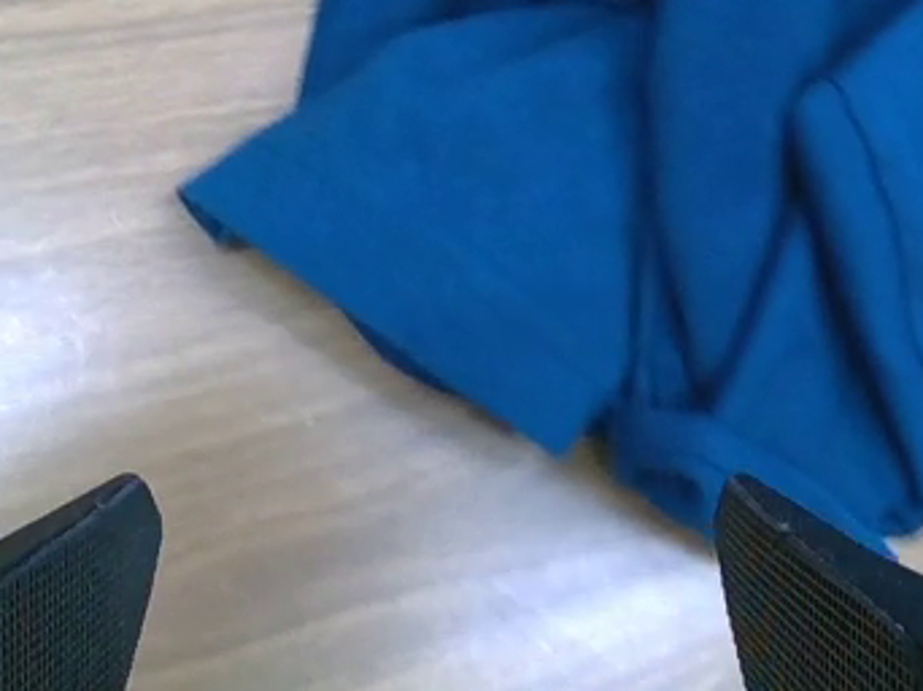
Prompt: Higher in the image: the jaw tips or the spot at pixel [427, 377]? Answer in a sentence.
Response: The spot at pixel [427, 377] is higher in the image.

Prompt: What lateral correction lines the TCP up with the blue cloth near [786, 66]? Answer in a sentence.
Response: Centering the tool tip on the blue cloth calls for a sideways translation of 0.079 metres to the right.

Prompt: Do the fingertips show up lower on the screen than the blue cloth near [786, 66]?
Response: Yes.

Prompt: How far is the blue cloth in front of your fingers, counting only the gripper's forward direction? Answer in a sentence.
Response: Moving straight along its axis, the tool tip reaches the level of the blue cloth after 0.130 metres.

